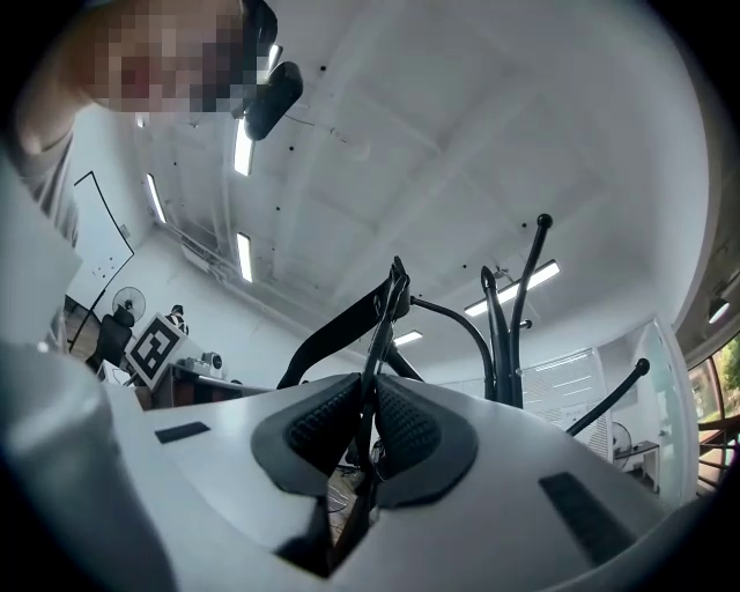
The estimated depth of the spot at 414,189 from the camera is 205 centimeters.
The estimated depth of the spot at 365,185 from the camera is 216 centimeters.
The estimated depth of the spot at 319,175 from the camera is 213 centimeters.
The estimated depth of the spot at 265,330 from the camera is 379 centimeters.
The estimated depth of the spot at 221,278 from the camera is 341 centimeters.
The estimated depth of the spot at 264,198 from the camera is 250 centimeters.
